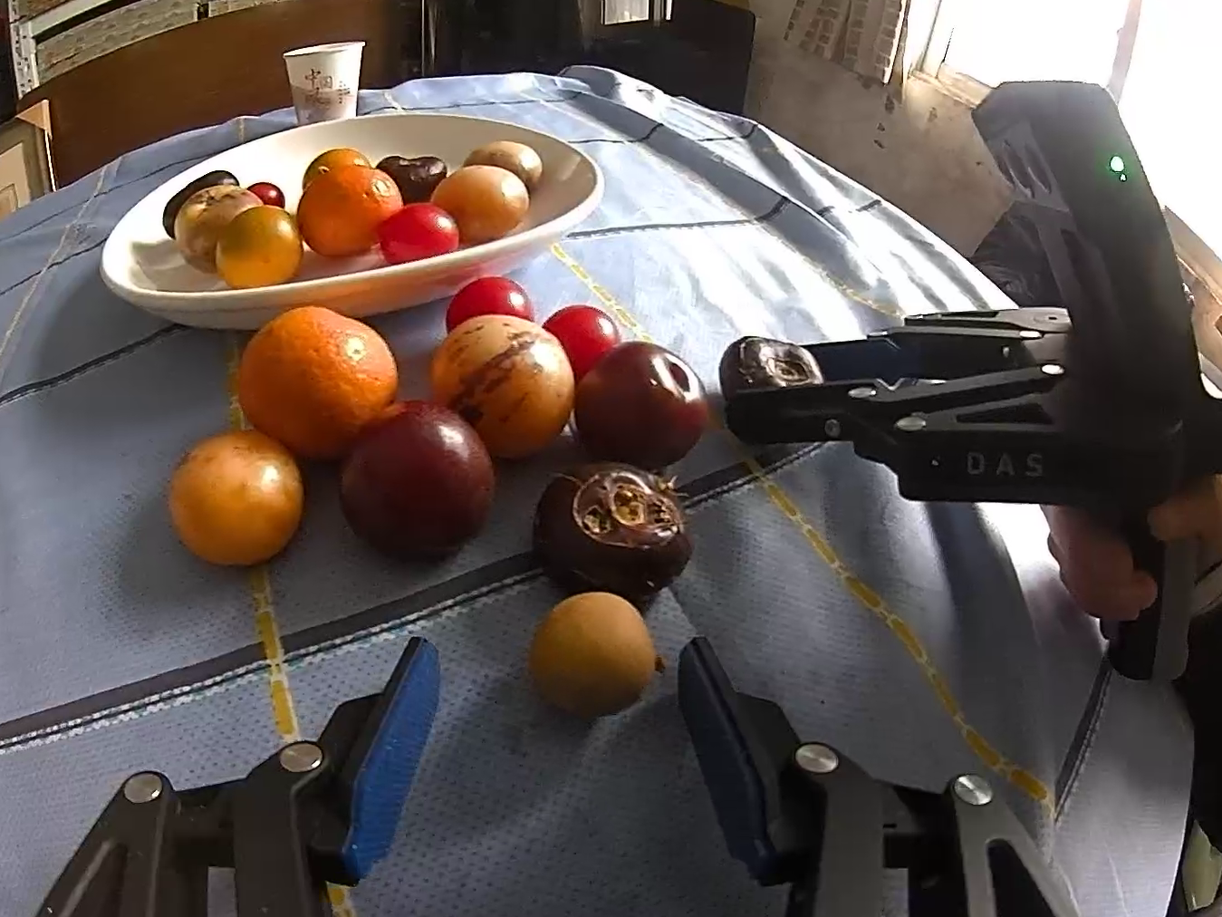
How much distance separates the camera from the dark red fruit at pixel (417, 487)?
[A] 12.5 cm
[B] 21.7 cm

[A]

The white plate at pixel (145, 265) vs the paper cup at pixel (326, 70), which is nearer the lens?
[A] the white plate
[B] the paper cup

[A]

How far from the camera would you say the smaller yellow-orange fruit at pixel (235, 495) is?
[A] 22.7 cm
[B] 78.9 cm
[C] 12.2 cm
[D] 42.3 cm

[C]

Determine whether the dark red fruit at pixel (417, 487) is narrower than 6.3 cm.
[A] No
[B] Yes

[B]

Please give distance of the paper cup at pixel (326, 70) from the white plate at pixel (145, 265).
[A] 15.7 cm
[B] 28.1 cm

[B]

